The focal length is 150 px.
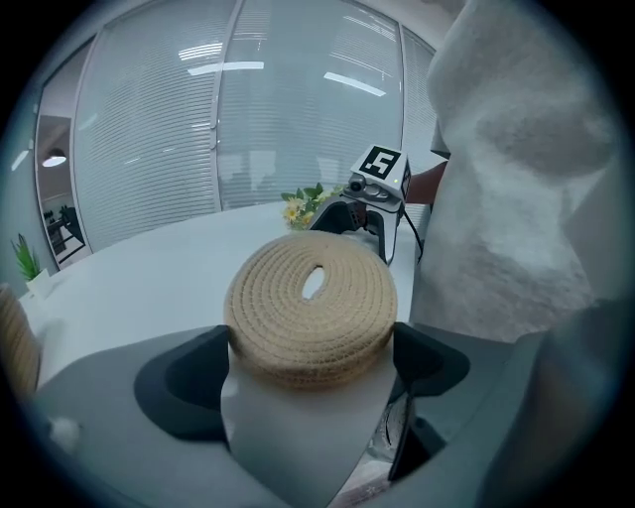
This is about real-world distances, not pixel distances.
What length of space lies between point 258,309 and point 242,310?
0.013 meters

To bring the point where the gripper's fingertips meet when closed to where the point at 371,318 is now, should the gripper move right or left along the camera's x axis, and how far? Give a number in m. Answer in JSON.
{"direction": "right", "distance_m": 0.033}

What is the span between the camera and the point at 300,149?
67.8 cm

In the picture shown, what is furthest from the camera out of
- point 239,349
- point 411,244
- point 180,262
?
point 411,244

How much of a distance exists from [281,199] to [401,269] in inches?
28.20

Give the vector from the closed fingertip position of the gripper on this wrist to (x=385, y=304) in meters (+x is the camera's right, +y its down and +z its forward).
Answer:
(0.047, -0.011, 0.004)

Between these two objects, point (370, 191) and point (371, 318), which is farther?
point (370, 191)

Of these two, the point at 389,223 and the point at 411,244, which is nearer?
the point at 389,223

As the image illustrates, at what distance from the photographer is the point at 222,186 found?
2.078 feet

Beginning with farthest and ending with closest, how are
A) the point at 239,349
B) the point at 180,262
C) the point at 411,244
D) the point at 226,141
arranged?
the point at 226,141 > the point at 411,244 > the point at 180,262 > the point at 239,349

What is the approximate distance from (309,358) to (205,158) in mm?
874

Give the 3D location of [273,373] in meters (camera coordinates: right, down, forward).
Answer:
(-0.030, 0.080, 0.081)

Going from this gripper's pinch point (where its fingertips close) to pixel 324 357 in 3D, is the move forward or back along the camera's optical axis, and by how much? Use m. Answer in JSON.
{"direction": "back", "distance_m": 0.027}

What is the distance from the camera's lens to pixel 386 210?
21.3cm

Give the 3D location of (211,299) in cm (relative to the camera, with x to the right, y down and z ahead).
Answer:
(-10.8, 4.7, 13.0)

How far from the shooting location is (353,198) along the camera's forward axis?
0.243 metres

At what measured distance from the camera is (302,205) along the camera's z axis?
0.998 feet

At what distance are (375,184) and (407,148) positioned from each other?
104.8 centimetres

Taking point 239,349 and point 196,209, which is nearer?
point 239,349

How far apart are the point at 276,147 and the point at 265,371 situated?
2.756 feet

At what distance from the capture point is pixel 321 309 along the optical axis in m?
0.112

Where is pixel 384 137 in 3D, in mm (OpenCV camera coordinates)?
(422, -740, 770)

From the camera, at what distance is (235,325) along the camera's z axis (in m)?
0.098

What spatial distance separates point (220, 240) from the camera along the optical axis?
0.262 meters

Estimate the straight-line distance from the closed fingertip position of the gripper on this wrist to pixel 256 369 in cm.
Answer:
6.4

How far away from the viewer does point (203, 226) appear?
33.7 centimetres

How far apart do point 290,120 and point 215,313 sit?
86.0 cm
